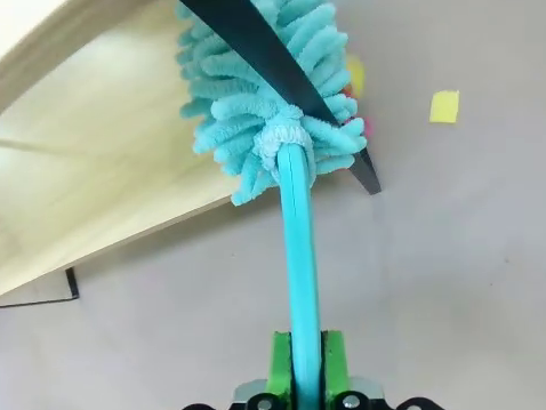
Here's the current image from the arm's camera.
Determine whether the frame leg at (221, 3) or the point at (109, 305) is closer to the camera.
The frame leg at (221, 3).
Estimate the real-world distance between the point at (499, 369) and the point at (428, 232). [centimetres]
14.2 centimetres.
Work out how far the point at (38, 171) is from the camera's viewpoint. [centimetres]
34.8 centimetres.
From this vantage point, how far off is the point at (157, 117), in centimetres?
28.6 centimetres.
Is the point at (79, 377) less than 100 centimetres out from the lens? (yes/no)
Yes.
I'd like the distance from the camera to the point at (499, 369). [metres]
0.312 metres.
